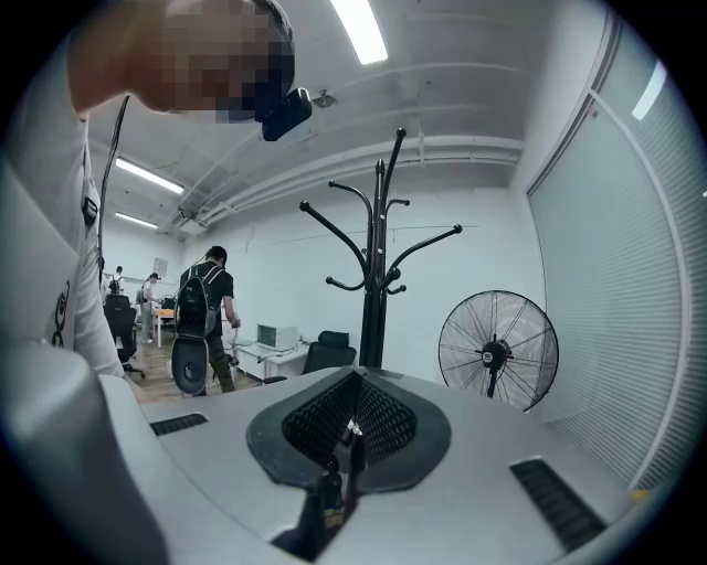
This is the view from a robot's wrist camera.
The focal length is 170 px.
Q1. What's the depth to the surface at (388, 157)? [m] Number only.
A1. 1.40

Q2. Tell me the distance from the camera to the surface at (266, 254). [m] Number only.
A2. 2.36

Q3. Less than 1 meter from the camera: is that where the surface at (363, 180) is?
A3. no

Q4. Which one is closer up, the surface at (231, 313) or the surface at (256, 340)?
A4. surface at (231, 313)

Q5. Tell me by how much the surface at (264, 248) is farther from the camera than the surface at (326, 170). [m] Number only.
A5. 0.78

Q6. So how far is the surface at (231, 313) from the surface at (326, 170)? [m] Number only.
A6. 1.70

